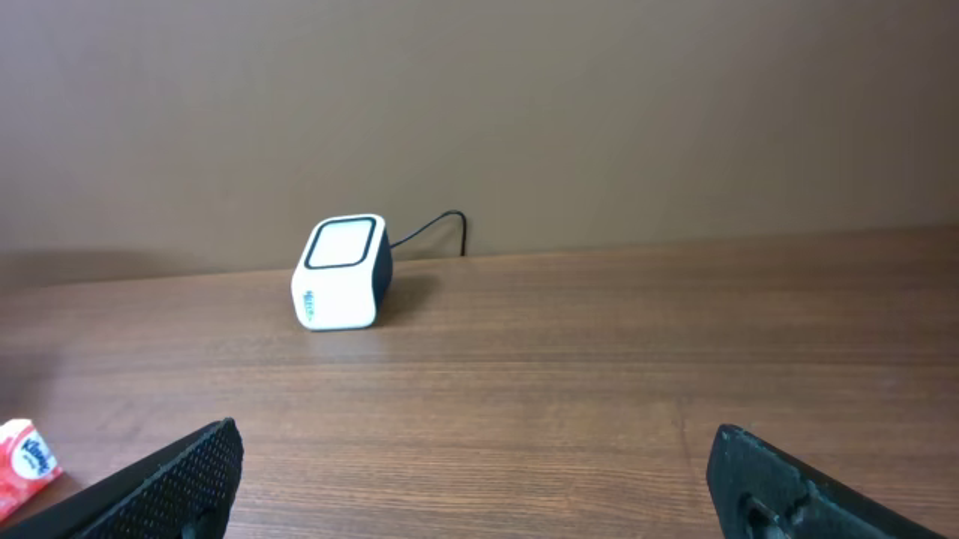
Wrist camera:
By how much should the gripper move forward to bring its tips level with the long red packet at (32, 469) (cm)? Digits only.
18.4
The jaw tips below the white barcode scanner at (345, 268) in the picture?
yes
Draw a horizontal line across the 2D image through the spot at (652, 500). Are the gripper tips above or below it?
above
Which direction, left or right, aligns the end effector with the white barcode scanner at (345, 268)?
left
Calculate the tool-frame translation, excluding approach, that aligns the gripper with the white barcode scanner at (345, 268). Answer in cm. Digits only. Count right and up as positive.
-13.7, -13.9
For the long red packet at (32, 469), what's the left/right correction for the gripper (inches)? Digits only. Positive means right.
-12.7
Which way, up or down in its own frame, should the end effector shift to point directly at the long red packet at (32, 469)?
down
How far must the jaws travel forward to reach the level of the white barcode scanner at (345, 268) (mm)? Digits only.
386
